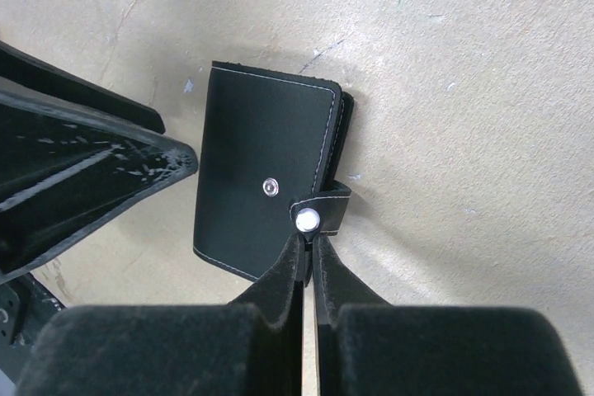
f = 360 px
[request] Should you shift left or right to be lined up with the black bifold stitched card holder at (x=278, y=113)?
[reply] Left.
[request] Looking at this photo, what's the depth of the black bifold stitched card holder at (x=278, y=113)? Measure in inches.
[reply] 6.4 inches.
